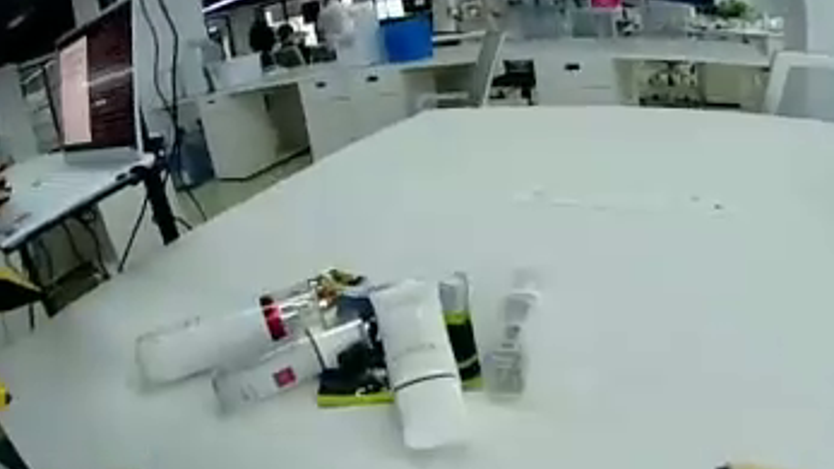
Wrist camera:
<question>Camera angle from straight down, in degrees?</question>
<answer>67</answer>
